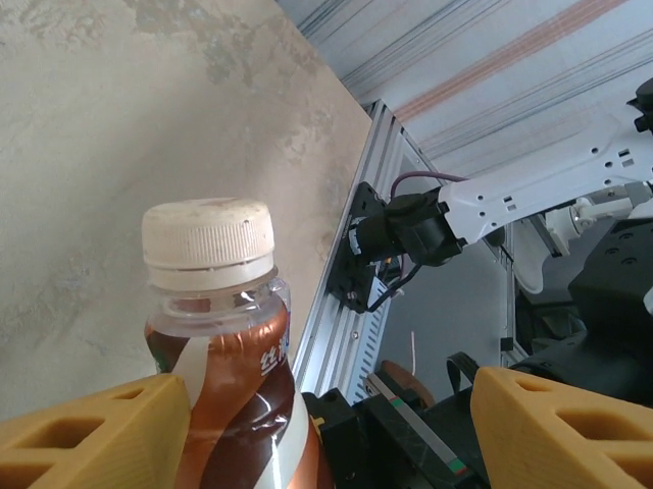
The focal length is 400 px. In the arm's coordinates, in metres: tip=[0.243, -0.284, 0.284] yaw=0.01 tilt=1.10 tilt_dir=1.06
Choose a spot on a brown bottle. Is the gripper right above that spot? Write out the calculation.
Brown bottle: at (218, 306)
Where the gripper would land: (285, 389)
Offset right in the picture ≈ -0.025 m
Offset up in the picture ≈ 0.016 m
Picture right, in the arm's axes = (cos(yaw), sin(yaw)) = (cos(0.01), sin(0.01)) = (1.000, 0.010)
Picture up, in the arm's axes = (-sin(yaw), cos(yaw)) = (-0.010, 1.000)
Move = offset right × picture right + offset up × picture up = -0.025 × (1.000, 0.010) + 0.016 × (-0.010, 1.000) = (-0.025, 0.016) m
New position = tip + move = (0.243, -0.284) + (-0.025, 0.016) = (0.218, -0.268) m
Length of the move = √((-0.025)² + 0.016²) = 0.030 m
Lined up (within 0.02 m)? 0.030 ≥ 0.02, so no
